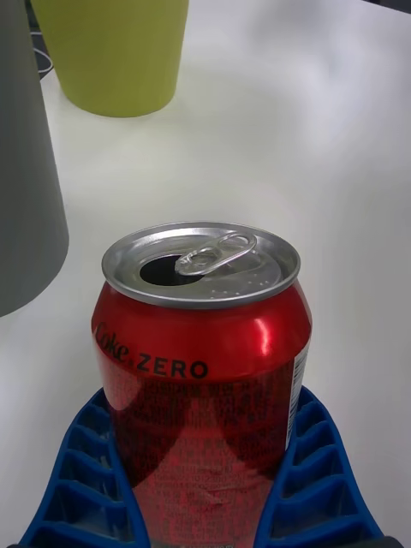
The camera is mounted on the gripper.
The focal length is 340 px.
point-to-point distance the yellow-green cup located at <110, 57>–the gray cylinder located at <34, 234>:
23.9 centimetres
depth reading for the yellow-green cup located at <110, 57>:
36.7 centimetres
